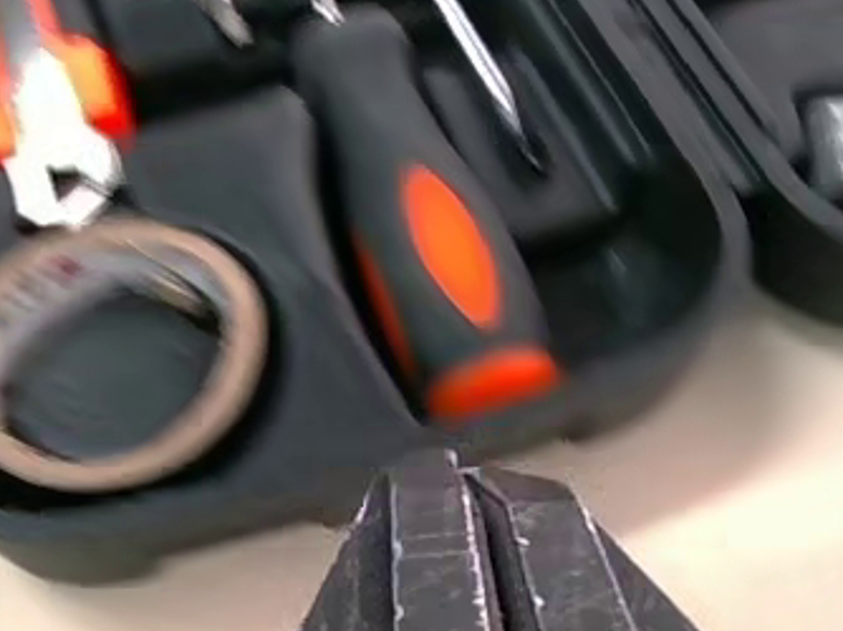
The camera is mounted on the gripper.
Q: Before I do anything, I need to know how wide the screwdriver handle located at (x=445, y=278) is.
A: Best guess: 2.3 centimeters.
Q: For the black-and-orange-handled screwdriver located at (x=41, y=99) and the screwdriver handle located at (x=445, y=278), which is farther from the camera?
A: The black-and-orange-handled screwdriver is the farther one.
